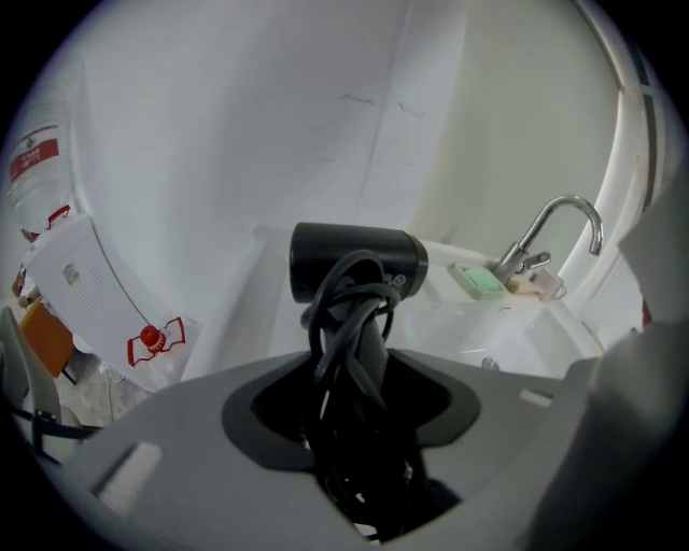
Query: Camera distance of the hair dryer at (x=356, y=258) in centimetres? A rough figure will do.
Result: 10
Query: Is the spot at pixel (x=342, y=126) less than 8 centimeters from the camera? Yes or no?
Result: no
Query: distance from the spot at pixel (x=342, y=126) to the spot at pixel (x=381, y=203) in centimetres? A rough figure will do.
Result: 13
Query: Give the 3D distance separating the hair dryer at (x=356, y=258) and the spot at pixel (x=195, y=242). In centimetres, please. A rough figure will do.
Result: 34
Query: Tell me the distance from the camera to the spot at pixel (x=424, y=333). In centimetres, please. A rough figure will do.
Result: 19
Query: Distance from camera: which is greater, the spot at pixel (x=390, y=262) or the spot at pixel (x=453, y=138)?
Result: spot at pixel (x=453, y=138)
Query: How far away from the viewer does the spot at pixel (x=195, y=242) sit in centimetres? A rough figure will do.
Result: 25
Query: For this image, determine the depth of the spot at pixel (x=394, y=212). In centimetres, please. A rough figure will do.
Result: 25
